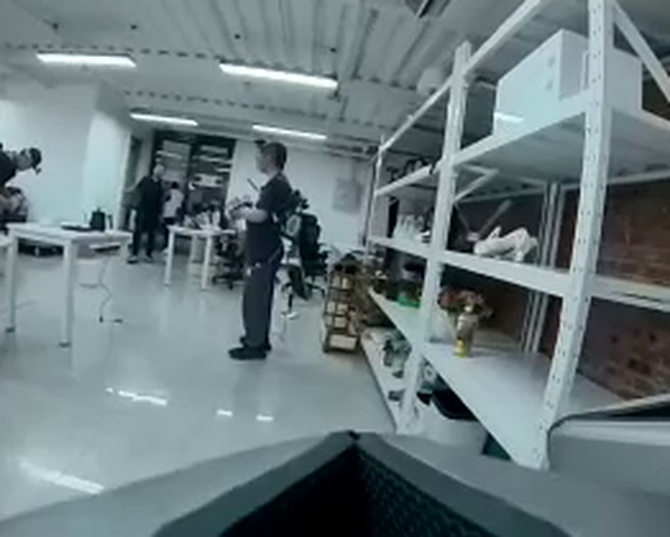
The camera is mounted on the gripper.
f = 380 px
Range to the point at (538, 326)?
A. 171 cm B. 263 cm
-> A.
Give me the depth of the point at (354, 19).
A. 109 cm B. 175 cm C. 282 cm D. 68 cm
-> C.
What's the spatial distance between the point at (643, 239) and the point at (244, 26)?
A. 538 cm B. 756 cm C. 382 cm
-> C.
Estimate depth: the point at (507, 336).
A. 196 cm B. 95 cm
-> A.
